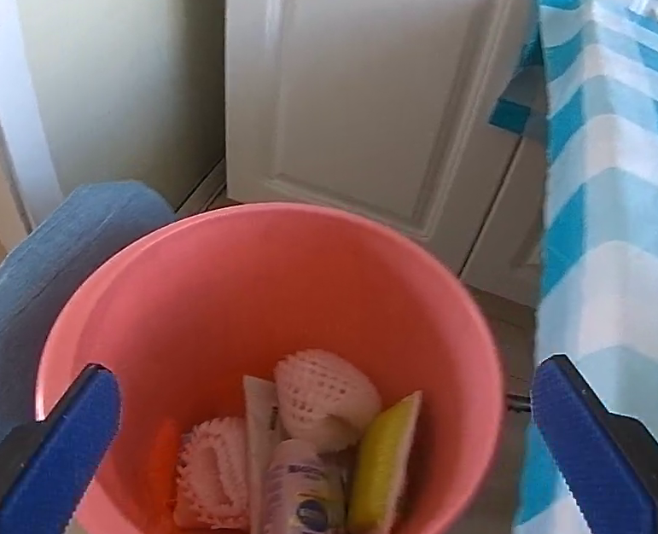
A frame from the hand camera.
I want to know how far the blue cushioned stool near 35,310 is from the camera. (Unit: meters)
Looks like 0.284 m.
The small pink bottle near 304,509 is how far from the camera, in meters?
Depth: 0.287 m.
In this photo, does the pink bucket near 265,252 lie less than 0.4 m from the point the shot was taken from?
Yep.
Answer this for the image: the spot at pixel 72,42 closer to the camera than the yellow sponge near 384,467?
Nope.
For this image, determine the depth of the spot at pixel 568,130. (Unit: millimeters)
It's roughly 301 mm from the lens.
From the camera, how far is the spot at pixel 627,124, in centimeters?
About 26.2 cm from the camera.
